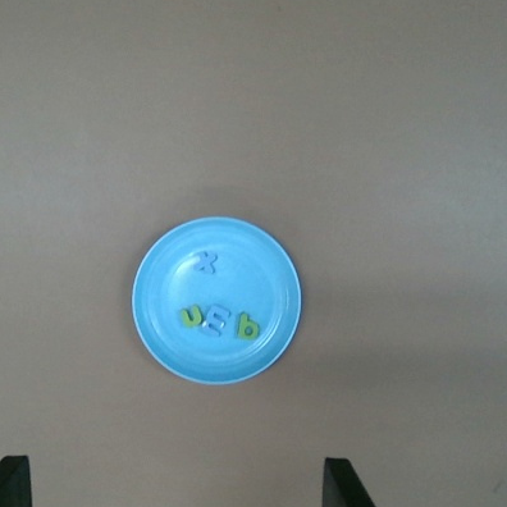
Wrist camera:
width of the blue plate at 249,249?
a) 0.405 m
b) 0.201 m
b

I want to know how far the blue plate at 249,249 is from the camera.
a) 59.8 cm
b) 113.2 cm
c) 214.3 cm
a

